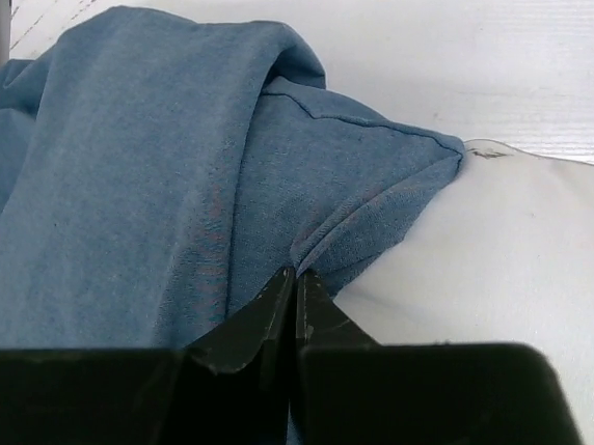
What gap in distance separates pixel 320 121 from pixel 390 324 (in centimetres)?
11.8

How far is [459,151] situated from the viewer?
22.7 centimetres

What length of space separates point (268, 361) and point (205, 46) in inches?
8.23

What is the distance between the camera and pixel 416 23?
0.979 feet

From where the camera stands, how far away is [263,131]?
8.36 inches

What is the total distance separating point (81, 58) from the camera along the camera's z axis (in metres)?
0.289

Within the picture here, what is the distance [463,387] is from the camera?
0.105 feet

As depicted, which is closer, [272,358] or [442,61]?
[272,358]

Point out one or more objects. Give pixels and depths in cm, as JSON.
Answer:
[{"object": "bare pillow", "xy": [516, 258], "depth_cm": 22.3}, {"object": "pillowcase", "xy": [133, 185], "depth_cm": 21.7}]

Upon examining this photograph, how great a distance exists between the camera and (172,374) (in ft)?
0.117

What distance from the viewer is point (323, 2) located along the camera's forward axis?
327 millimetres

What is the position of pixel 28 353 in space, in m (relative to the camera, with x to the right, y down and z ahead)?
(-0.023, 0.011, 0.036)

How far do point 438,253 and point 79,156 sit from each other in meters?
0.217

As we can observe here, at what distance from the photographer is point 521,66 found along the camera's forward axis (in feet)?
0.889

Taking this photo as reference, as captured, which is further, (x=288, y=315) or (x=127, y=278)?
(x=127, y=278)

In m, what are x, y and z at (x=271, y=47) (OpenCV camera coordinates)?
(-0.013, -0.092, 0.218)

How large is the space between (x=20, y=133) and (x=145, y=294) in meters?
0.290

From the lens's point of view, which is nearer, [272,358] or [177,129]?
[272,358]
